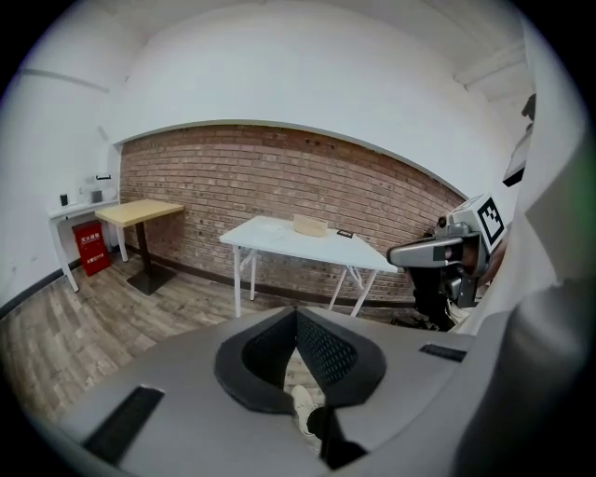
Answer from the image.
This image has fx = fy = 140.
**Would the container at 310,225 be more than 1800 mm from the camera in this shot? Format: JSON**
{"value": false}

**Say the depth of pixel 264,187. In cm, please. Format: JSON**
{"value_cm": 104.8}

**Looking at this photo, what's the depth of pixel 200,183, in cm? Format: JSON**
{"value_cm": 103.4}

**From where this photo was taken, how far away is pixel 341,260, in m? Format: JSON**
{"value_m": 0.556}

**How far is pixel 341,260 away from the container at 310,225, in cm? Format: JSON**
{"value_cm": 30.7}

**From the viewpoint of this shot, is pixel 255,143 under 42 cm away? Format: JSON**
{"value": false}

